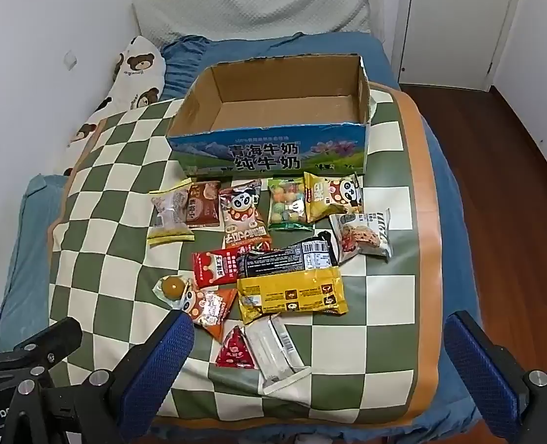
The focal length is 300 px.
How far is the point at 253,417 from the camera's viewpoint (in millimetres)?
318

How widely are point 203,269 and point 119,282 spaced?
0.121 m

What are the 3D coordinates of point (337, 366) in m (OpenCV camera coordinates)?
(0.061, 0.148, 0.283)

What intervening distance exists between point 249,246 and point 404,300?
18.1cm

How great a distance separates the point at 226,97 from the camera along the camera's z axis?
507mm

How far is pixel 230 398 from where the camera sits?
302 mm

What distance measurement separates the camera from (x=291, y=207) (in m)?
0.357

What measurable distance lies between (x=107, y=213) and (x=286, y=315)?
1.000ft

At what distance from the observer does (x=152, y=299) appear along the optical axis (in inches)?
13.39

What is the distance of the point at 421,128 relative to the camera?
15.62 inches

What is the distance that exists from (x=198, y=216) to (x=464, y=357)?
339mm

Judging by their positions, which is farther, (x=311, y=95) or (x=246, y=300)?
(x=311, y=95)

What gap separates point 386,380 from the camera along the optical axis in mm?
273

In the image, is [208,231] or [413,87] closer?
[208,231]

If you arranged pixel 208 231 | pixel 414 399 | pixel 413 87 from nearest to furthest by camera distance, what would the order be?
pixel 414 399, pixel 208 231, pixel 413 87

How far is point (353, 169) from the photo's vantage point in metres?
0.363

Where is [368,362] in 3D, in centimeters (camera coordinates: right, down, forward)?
(9.3, 14.5, 28.1)

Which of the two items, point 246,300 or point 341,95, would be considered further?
point 341,95

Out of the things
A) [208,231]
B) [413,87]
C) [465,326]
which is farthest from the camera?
[413,87]

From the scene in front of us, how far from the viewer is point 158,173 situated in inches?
17.35

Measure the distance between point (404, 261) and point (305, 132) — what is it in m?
0.180

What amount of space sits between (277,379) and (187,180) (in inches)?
11.05

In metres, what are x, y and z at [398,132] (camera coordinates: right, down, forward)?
(0.174, -0.130, 0.397)
